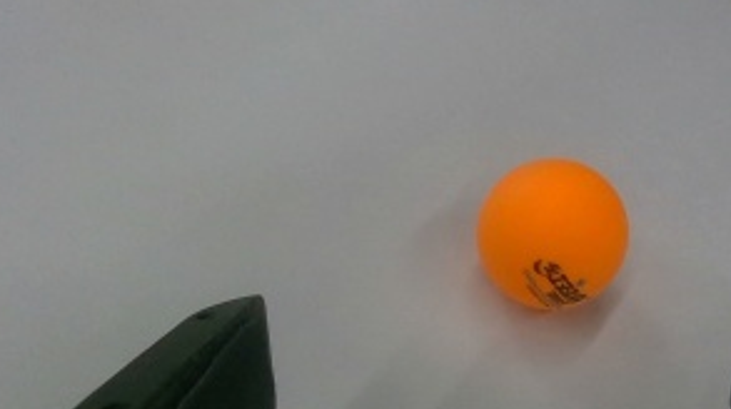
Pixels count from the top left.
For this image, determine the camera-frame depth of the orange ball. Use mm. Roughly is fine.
about 129 millimeters
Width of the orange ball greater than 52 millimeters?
no
